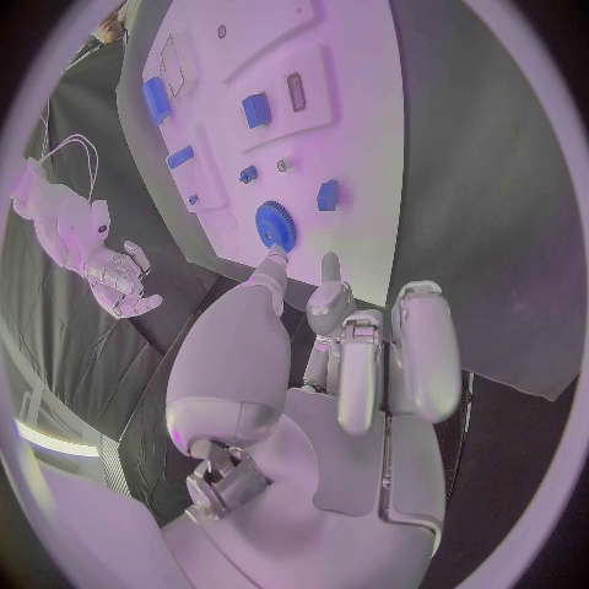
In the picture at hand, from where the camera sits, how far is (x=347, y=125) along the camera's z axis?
0.10 metres

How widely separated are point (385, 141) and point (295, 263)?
0.18 metres

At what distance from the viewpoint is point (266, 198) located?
0.19 m

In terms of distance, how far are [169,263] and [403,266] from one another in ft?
4.36

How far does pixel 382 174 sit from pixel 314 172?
0.06m

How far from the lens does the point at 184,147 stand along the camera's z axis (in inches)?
6.76

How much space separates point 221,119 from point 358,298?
0.822 feet

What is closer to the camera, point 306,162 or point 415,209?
point 415,209

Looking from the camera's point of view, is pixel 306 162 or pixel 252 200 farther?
pixel 252 200

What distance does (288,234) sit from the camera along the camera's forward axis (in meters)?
0.20

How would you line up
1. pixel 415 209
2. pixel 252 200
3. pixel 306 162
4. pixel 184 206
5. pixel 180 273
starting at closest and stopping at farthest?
pixel 415 209
pixel 306 162
pixel 252 200
pixel 184 206
pixel 180 273

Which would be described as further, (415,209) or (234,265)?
(234,265)

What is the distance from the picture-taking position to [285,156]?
0.472ft

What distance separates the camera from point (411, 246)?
134mm

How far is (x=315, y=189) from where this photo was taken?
0.15 meters

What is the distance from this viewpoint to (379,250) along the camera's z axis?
6.08 inches

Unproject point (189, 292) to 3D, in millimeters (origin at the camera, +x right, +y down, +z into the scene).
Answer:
(-922, -31, 1252)

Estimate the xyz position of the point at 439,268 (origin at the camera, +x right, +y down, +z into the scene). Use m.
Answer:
(0.139, -0.023, 0.127)

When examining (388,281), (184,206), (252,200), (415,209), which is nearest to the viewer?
(415,209)

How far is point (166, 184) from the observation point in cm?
32.9

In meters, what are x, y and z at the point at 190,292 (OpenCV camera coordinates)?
(-0.916, -0.032, 1.262)

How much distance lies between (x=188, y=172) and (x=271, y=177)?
6.89 inches

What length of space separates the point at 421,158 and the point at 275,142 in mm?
131
